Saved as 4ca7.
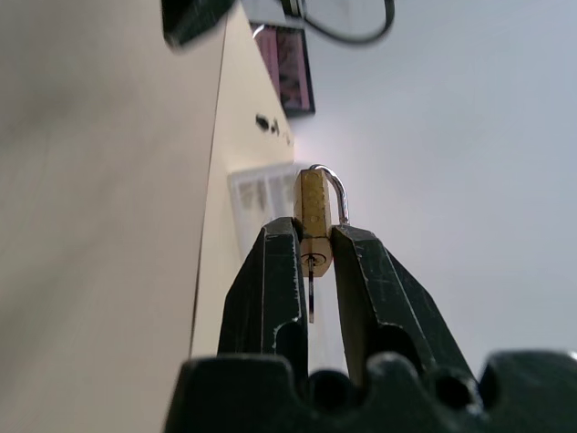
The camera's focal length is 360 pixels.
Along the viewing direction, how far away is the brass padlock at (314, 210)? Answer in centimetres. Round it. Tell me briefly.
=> Maybe 10 cm.
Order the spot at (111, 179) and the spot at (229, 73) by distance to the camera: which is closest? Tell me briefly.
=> the spot at (111, 179)
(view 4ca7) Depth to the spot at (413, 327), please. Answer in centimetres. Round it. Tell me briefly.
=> It's roughly 6 cm from the lens.
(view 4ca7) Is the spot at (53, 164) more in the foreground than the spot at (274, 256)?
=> nope
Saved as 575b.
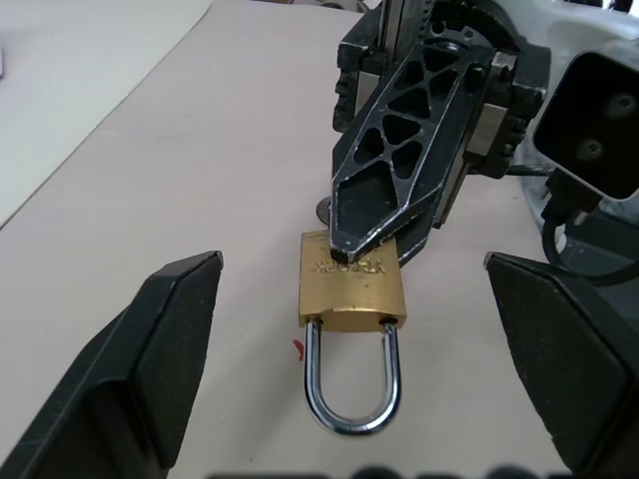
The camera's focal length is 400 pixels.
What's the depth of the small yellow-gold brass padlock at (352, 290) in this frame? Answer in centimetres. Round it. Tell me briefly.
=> Around 9 cm.
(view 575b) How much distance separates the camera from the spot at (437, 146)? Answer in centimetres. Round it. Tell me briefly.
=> It's 10 cm away.
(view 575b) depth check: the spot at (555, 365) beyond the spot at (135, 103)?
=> nope
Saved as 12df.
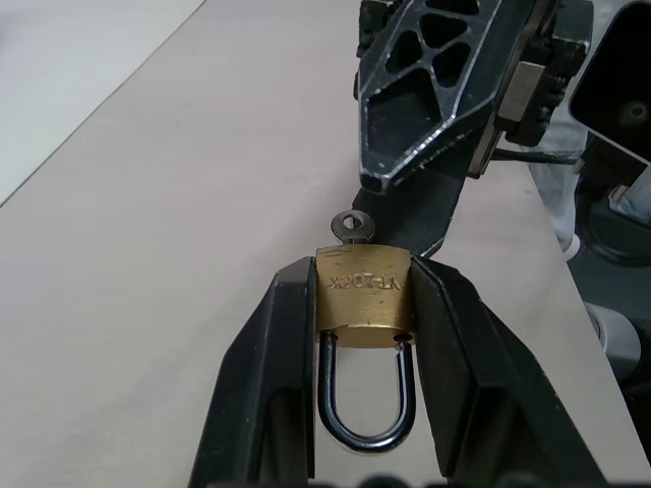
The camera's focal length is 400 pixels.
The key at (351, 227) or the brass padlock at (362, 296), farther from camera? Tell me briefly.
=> The farther one is the key.
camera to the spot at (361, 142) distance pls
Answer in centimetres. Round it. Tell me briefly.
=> Around 7 cm.
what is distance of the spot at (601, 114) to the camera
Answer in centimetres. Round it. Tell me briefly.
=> Estimated at 14 cm.
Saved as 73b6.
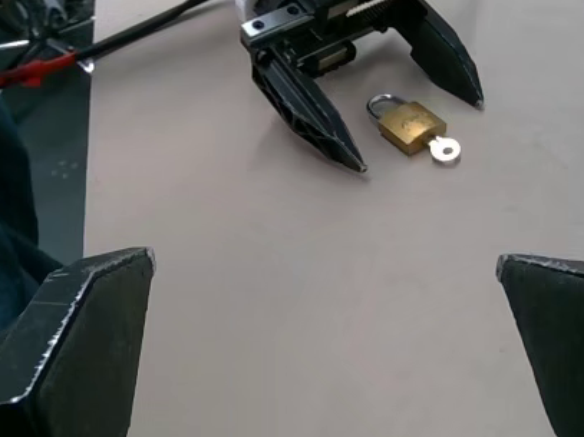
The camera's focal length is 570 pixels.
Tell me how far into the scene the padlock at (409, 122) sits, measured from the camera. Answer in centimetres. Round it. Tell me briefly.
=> Maybe 27 cm.
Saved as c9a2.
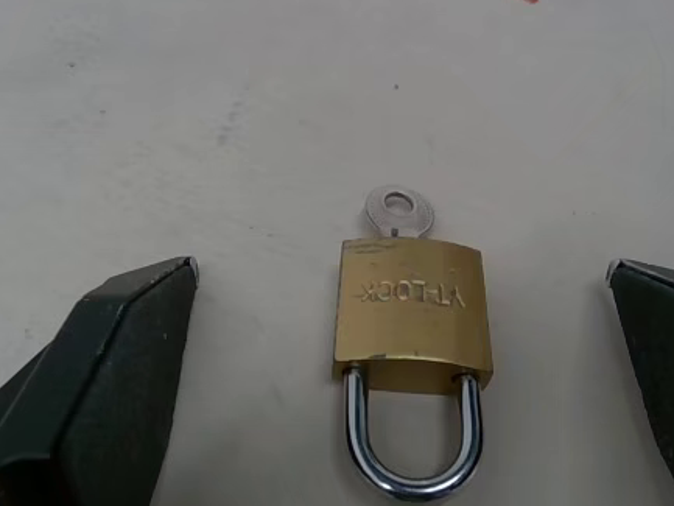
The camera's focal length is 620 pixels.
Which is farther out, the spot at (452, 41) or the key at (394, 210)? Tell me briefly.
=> The spot at (452, 41) is further.
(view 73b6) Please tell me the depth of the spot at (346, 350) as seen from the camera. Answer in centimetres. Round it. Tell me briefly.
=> It's roughly 21 cm from the lens.
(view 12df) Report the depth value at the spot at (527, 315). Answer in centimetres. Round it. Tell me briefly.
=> Maybe 24 cm.
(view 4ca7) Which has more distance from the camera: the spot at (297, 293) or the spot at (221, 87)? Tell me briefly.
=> It's the spot at (221, 87).
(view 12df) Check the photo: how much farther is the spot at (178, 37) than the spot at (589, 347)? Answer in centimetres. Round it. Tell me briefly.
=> 23 cm farther.
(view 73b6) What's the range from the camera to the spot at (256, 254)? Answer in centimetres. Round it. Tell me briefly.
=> 25 cm from the camera.
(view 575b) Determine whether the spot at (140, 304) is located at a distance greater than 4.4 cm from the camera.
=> yep
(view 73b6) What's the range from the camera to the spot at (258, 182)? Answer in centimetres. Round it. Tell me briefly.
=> I'd say 28 cm.
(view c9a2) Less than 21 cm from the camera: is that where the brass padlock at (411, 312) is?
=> yep
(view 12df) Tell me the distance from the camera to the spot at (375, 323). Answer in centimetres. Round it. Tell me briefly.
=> It's 9 cm away.
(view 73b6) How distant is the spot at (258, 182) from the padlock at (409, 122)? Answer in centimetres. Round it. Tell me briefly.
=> About 8 cm apart.
